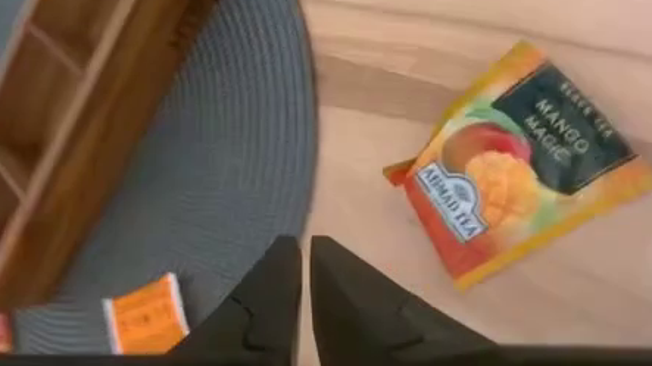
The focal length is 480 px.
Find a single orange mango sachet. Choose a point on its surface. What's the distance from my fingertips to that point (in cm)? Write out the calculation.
Where the fingertips would meet: pixel (307, 256), depth: about 10.9 cm
Single orange mango sachet: pixel (518, 160), depth: about 17.7 cm
Forward = object depth - fingertip depth = 17.7 - 10.9 = 6.8 cm
Right of the fingertips: about 8.5 cm
Down from the fingertips: about -2.4 cm
Distance = sqrt(forward^2 + right^2 + down^2) = sqrt(6.8^2 + 8.5^2 + (-2.4)^2) = 11.1 cm
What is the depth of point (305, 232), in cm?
22.5
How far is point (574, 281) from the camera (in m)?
0.17
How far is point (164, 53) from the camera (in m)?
0.26
